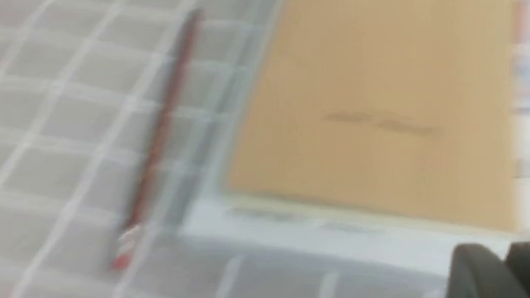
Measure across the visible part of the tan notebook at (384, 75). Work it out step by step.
True size ≈ 13.7 cm
Edge pixels: (264, 59), (512, 94)
Size in the image = √((512 - 264)² + (94 - 59)²) = 250 px
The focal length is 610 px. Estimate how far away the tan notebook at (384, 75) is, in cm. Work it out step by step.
Distance from the camera = focal length × true size / size in the image = 610 × 13.7 / 250 = 33.4 cm
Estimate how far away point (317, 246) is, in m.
0.29
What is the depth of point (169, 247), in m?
0.31
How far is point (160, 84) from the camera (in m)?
0.38
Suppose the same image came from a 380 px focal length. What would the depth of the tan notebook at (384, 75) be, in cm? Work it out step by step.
Distance from the camera = focal length × true size / size in the image = 380 × 13.7 / 250 = 20.8 cm
